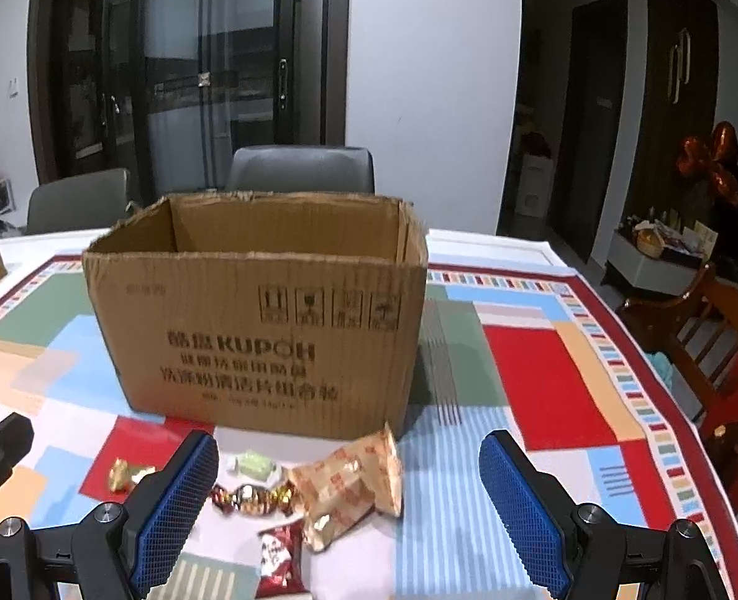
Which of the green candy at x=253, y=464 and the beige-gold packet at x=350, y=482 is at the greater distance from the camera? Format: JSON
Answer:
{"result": "green candy"}
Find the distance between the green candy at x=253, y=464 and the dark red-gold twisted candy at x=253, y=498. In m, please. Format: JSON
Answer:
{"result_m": 0.034}
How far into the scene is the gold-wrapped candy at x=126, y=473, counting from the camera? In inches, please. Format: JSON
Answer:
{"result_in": 8.8}
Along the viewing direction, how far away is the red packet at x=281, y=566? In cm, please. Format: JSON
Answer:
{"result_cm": 17.5}
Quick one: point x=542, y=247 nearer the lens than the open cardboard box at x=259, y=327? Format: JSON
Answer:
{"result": false}
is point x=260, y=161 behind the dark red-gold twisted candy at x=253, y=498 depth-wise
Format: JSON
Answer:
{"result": true}
